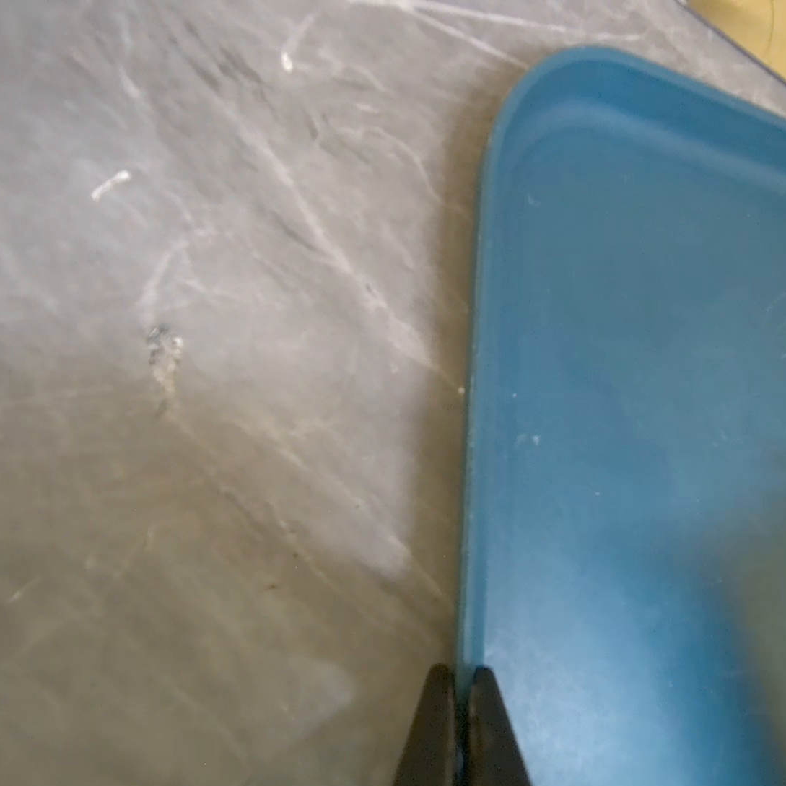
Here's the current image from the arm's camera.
The arm's lateral step to align the jaws with the blue board located at column 730, row 337 is seven centimetres right.
The TCP, moving up or down in the tool frame to center on the blue board located at column 730, row 337, needs to go five centimetres up.
Projected onto the approach axis, the distance from the fingertips to the blue board located at column 730, row 337 comes to six centimetres.
